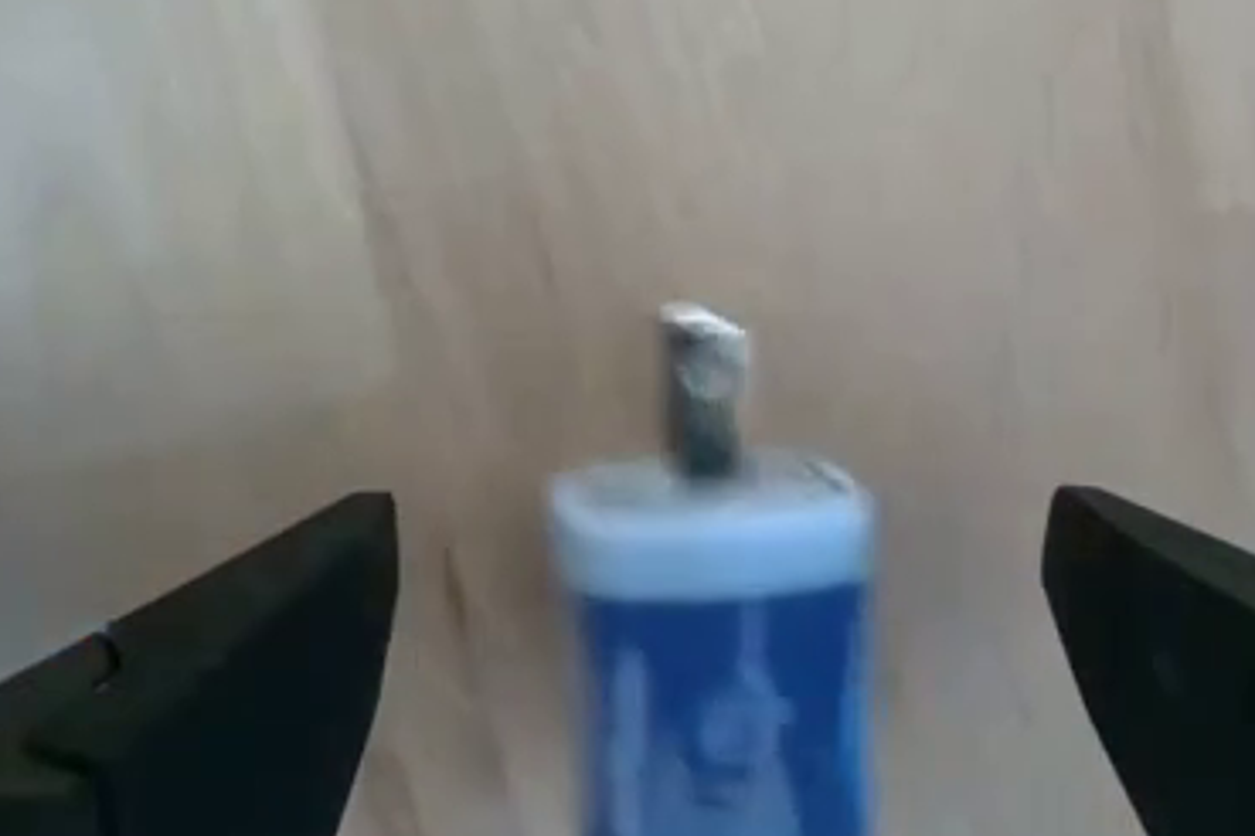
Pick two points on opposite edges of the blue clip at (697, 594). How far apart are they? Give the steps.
Physical size ≈ 2.7 cm
Edge pixels: (576, 594), (865, 594)
Size in pixels = 865 − 576 = 289 px
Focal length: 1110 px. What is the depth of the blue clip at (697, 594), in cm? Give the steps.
Depth = focal length × physical size / size in pixels = 1110 × 2.7 / 289 = 10.4 cm
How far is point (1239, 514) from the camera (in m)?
0.133
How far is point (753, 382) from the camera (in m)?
0.124
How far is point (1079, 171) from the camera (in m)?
0.126
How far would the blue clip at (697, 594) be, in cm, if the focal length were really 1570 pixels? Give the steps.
Depth = focal length × physical size / size in pixels = 1570 × 2.7 / 289 = 14.7 cm
